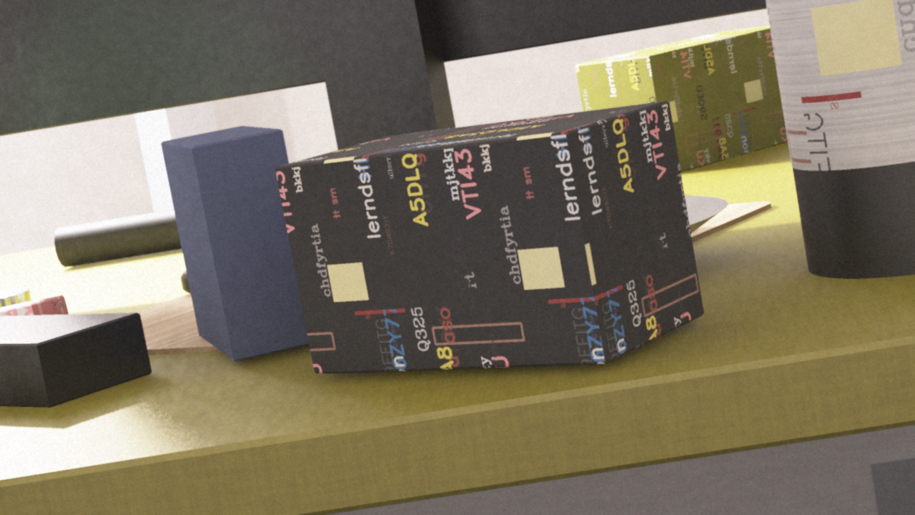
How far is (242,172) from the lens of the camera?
761 millimetres

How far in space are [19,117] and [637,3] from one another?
0.354 metres

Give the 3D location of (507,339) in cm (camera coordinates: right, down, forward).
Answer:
(1.6, 2.7, 65.6)

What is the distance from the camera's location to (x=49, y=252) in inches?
53.45

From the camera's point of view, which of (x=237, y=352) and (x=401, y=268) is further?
(x=237, y=352)

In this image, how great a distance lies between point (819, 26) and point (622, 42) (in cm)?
461.6

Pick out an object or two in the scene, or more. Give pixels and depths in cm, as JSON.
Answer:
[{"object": "monitor", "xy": [285, 50], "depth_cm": 102.8}]

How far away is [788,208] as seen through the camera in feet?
3.038

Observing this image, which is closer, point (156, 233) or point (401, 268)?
point (401, 268)

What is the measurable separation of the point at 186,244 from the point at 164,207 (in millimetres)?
2130

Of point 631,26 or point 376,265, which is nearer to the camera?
point 376,265

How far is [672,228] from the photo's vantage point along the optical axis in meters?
0.673

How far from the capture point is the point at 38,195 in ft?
14.553

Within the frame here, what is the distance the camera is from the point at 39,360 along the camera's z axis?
75.0 cm

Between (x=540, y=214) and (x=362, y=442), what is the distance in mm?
92

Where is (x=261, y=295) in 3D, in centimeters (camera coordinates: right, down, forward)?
(-7.5, 1.4, 76.6)

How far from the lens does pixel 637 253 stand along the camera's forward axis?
0.654 meters

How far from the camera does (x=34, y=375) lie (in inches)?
29.69
